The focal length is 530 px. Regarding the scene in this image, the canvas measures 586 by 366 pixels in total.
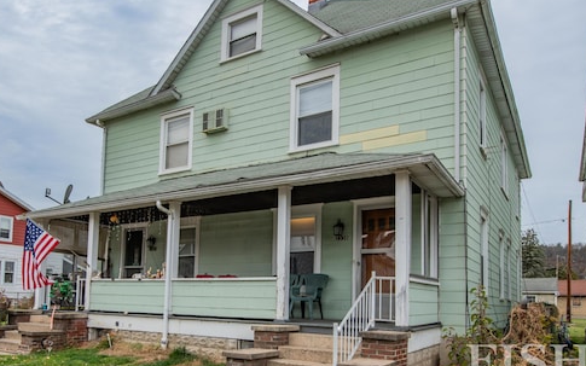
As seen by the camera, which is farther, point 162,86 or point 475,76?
point 162,86

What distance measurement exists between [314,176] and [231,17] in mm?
6080

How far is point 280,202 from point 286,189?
0.24 meters

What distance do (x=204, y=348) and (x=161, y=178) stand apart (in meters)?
5.05

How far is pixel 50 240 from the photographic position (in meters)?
11.0

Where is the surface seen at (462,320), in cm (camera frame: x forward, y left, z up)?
(876, -276, -225)

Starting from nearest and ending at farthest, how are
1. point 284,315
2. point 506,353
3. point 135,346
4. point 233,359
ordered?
point 506,353
point 233,359
point 284,315
point 135,346

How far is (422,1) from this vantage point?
10.5 meters

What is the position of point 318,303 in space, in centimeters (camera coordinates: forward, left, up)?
(1016, -48, -231)

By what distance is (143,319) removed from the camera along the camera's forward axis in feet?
33.6

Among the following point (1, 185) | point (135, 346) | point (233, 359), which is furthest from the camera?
point (1, 185)

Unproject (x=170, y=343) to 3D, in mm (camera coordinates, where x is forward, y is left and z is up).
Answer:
(9774, 2274, -2994)

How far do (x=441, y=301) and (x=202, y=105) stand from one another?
23.1ft

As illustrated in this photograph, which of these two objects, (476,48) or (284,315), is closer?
(284,315)

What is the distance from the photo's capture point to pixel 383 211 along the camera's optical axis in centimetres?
1008

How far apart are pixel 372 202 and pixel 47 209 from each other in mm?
7475

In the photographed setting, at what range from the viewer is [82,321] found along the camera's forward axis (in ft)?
35.9

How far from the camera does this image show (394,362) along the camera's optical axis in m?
6.56

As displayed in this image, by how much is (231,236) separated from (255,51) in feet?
13.6

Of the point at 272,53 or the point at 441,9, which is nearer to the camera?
the point at 441,9

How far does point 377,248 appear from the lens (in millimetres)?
9954

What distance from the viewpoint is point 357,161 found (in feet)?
27.3

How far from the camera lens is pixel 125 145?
556 inches
